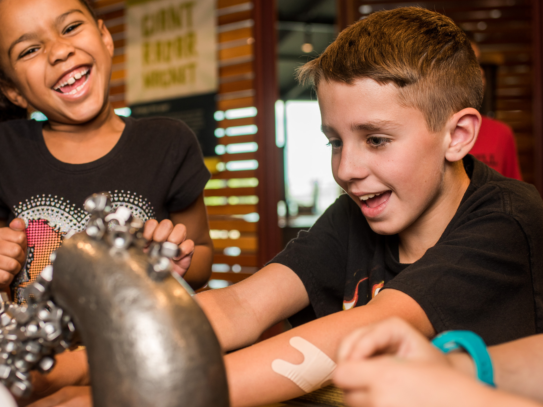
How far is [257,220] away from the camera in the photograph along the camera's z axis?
355 cm

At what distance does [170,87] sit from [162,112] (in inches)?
6.2

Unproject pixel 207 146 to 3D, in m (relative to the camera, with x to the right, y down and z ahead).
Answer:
(-0.37, -0.33, 3.71)

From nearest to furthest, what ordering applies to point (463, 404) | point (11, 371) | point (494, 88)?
point (463, 404) < point (11, 371) < point (494, 88)

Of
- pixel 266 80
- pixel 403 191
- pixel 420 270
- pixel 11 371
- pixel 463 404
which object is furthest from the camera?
pixel 266 80

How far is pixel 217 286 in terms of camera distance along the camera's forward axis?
398 cm

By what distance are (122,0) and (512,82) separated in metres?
2.81

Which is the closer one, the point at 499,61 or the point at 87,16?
the point at 87,16

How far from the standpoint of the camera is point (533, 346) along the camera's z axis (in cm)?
72

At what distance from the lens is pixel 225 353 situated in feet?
3.09

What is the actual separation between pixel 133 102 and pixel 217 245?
106 centimetres

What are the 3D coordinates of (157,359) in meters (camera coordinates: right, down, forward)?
(-0.08, 0.11, 0.43)

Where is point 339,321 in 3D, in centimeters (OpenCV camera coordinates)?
(8, 14, 78)

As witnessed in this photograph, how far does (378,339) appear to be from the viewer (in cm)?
52

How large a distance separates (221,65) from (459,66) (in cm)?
265

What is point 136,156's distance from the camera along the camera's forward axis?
1.50 m

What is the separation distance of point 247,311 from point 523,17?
4.55 m

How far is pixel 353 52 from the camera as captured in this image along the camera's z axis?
1.09 m

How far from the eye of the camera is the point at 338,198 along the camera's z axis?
1.36 m

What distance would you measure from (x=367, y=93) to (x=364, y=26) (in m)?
0.17

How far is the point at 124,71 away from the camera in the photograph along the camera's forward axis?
13.3 feet

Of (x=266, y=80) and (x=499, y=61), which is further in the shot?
(x=499, y=61)

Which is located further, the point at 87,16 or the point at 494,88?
the point at 494,88
